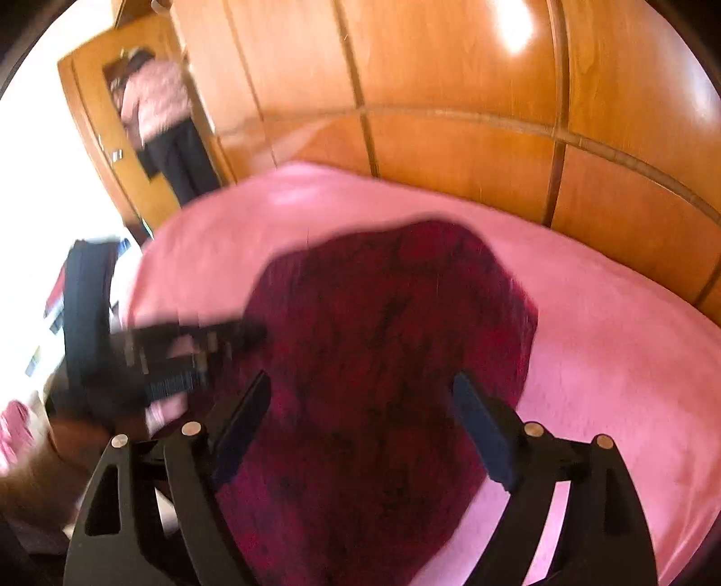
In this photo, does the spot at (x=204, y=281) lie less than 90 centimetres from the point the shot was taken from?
yep
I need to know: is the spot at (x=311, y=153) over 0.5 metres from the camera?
yep
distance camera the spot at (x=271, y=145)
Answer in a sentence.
The spot at (x=271, y=145) is at a depth of 68.4 centimetres.
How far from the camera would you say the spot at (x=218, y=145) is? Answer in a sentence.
Along the camera's viewing axis, the spot at (x=218, y=145) is 85.3 centimetres out.
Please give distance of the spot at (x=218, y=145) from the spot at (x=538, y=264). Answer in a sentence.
The distance separating the spot at (x=218, y=145) and the spot at (x=538, y=264) is roughly 109.0 centimetres.
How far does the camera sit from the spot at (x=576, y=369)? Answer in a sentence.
In camera coordinates, the spot at (x=576, y=369) has a depth of 19.1 centimetres.
